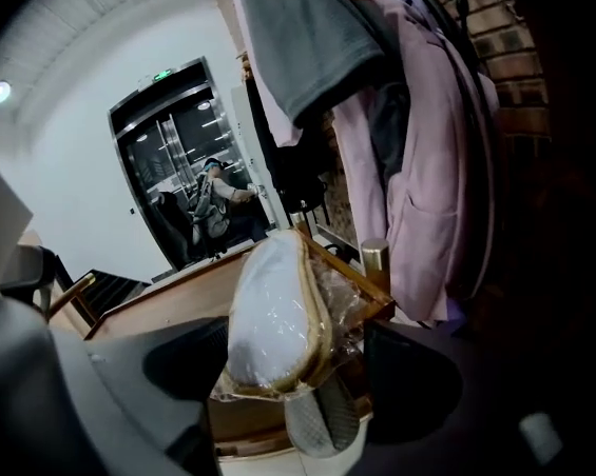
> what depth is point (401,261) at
I'd say 21.3cm.
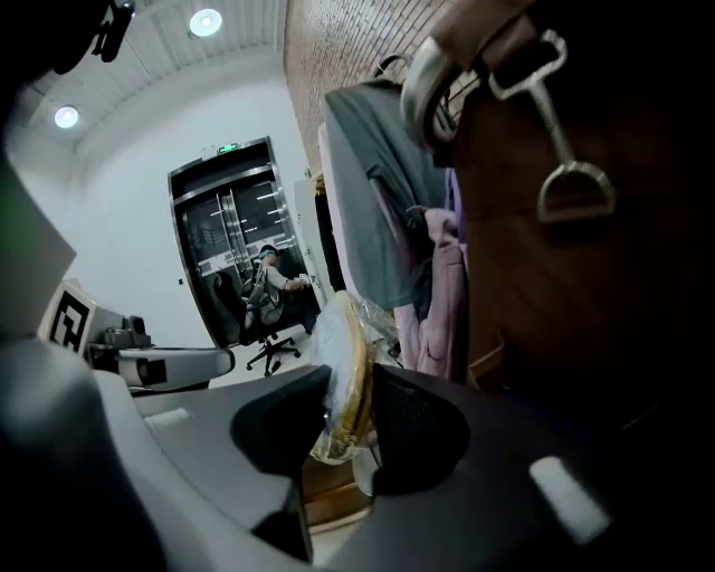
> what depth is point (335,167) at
I'd say 30.7cm.
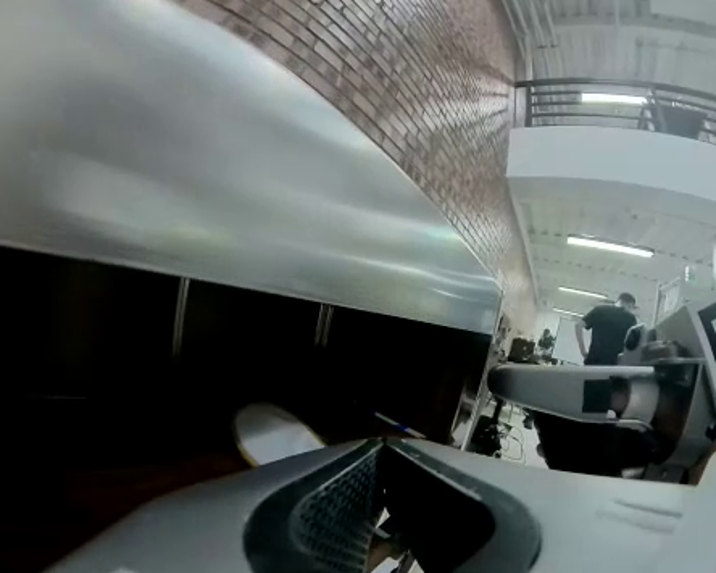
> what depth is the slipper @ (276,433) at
I'd say 29.9cm.
